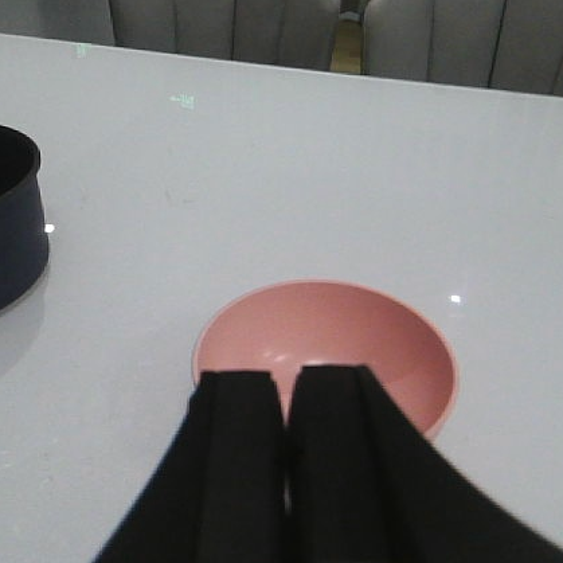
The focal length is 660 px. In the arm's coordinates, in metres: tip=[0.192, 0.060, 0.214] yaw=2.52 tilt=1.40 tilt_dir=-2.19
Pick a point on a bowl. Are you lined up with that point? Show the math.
Bowl: pixel (284, 327)
Where the gripper would land if lowered vertically: (287, 418)
Offset right in the image ≈ 0.000 m
Offset up in the image ≈ 0.229 m
Image right, in the arm's axes = (cos(yaw), sin(yaw)) = (cos(2.52), sin(2.52)) = (-0.813, 0.582)
Image up, in the arm's axes = (-sin(yaw), cos(yaw)) = (-0.582, -0.813)
Move = offset right × image right + offset up × image up = 0.000 × (-0.813, 0.582) + 0.229 × (-0.582, -0.813) = (-0.133, -0.186) m
Target = tip + move = (0.192, 0.060) + (-0.133, -0.186) = (0.059, -0.126) m
Distance to move = √((-0.133)² + (-0.186)²) = 0.229 m
Lined up (within 0.02 m)? 0.229 ≥ 0.02, so no
